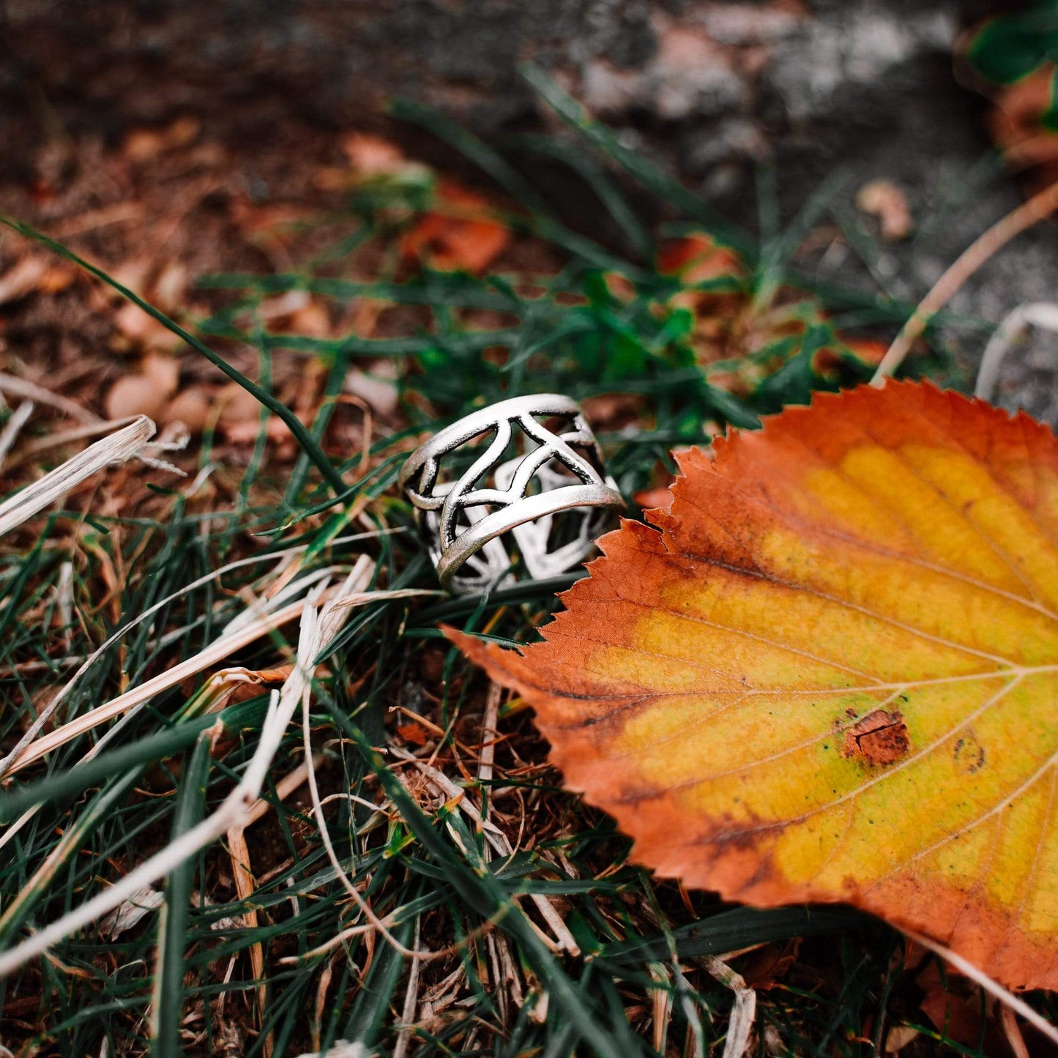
Distance of the small twig at <489, 734> from the lens (inches)?
Answer:
about 4.7 inches
The orange leaf at <456, 233>: less than 3 inches from camera?
Answer:
no
Which is closer: the silver ring at <511, 491>, the surface at <847, 870>?
Answer:
the surface at <847, 870>
Which is closer: the surface at <945, 56>, the surface at <460, 825>?
Answer:
the surface at <460, 825>
